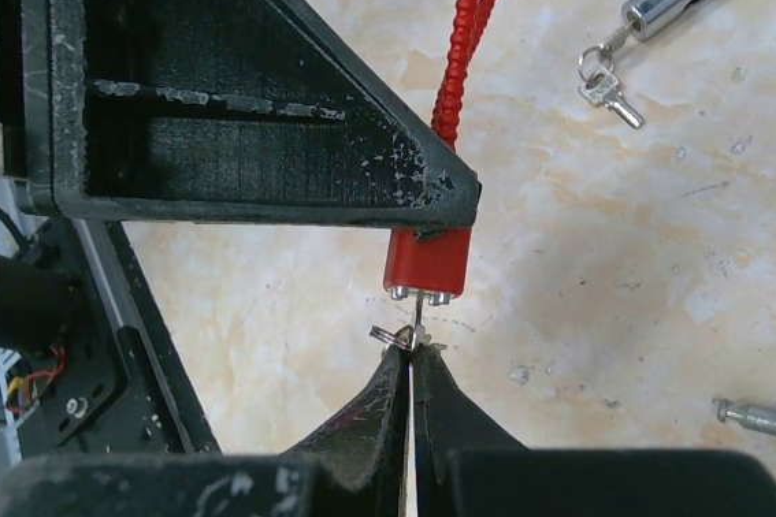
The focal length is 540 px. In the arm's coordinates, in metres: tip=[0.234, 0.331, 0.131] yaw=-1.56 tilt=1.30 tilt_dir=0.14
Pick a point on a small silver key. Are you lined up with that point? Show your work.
Small silver key: at (601, 92)
Spot straight below the gripper: (522, 414)
Error right in the image ≈ 0.056 m
Error up in the image ≈ 0.158 m
Image right, in the arm's axes = (cos(yaw), sin(yaw)) = (cos(-1.56), sin(-1.56)) = (0.011, -1.000)
Image up, in the arm's axes = (-sin(yaw), cos(yaw)) = (1.000, 0.011)
Move = error right × image right + error up × image up = 0.056 × (0.011, -1.000) + 0.158 × (1.000, 0.011) = (0.159, -0.054) m
Goal = tip + move = (0.234, 0.331) + (0.159, -0.054) = (0.393, 0.277) m
Length of the move = √(0.159² + (-0.054)²) = 0.168 m
Lined up (within 0.02 m)? 0.168 ≥ 0.02, so no
